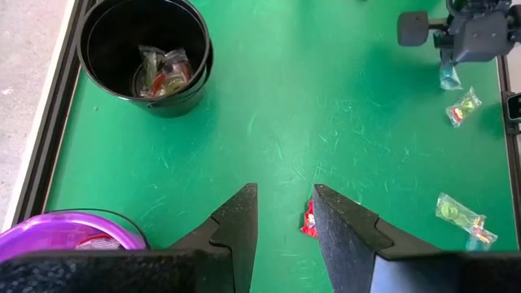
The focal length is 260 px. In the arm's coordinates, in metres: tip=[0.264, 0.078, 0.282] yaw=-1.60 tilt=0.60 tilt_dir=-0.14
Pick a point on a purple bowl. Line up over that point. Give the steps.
Purple bowl: pixel (49, 232)
Going straight down, the gripper lands at: (256, 209)
Offset right in the image ≈ -0.209 m
Offset up in the image ≈ -0.025 m
Image right, in the arm's axes = (cos(yaw), sin(yaw)) = (cos(-1.60), sin(-1.60)) = (-0.029, -1.000)
Image up, in the arm's axes = (-sin(yaw), cos(yaw)) = (1.000, -0.029)
Move = offset right × image right + offset up × image up = -0.209 × (-0.029, -1.000) + (-0.025) × (1.000, -0.029) = (-0.019, 0.210) m
New position = tip + move = (0.264, 0.078) + (-0.019, 0.210) = (0.245, 0.288) m
Distance to move = √((-0.019)² + 0.210²) = 0.211 m
Lined up before moving (within 0.02 m)? 0.211 ≥ 0.02, so no
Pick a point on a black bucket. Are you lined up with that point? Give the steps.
Black bucket: pixel (102, 69)
Going straight down, the gripper lands at: (256, 209)
Offset right in the image ≈ -0.197 m
Offset up in the image ≈ 0.169 m
Image right, in the arm's axes = (cos(yaw), sin(yaw)) = (cos(-1.60), sin(-1.60)) = (-0.029, -1.000)
Image up, in the arm's axes = (-sin(yaw), cos(yaw)) = (1.000, -0.029)
Move = offset right × image right + offset up × image up = -0.197 × (-0.029, -1.000) + 0.169 × (1.000, -0.029) = (0.175, 0.192) m
New position = tip + move = (0.264, 0.078) + (0.175, 0.192) = (0.439, 0.270) m
Distance to move = √(0.175² + 0.192²) = 0.260 m
Lined up (within 0.02 m)? 0.260 ≥ 0.02, so no
